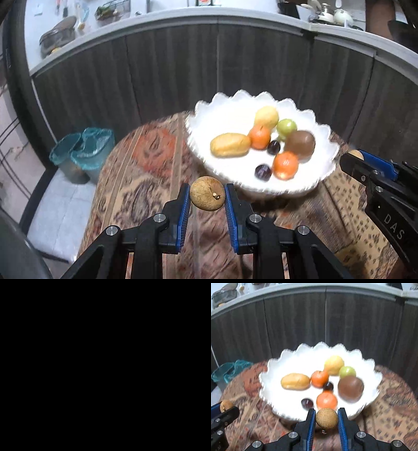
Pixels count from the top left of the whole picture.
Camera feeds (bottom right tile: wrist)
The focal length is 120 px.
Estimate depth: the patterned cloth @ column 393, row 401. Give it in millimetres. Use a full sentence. The range from the camera to the patterned cloth @ column 393, row 401 is 254 mm.
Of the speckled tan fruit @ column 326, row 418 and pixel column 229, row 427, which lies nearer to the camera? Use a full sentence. In the depth comparison of the speckled tan fruit @ column 326, row 418 and pixel column 229, row 427, the closer one is the speckled tan fruit @ column 326, row 418.
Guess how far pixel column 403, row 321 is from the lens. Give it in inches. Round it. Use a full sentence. Seen from the camera, pixel column 403, row 321 lies at a depth of 20 in.
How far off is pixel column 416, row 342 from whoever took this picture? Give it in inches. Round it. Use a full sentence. Along the camera's viewing axis, pixel column 416, row 342 is 15 in out.
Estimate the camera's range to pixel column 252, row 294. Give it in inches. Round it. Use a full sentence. Relative to the camera, pixel column 252, row 294 sits at a depth of 25 in.
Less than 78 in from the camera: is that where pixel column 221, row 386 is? yes
